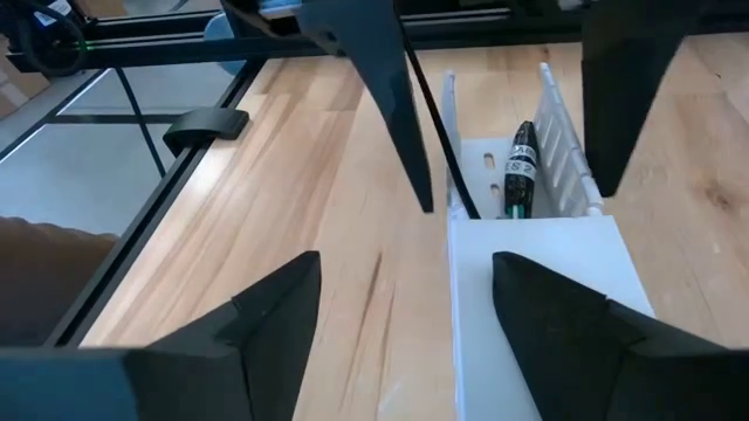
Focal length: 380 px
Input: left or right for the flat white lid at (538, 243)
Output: right
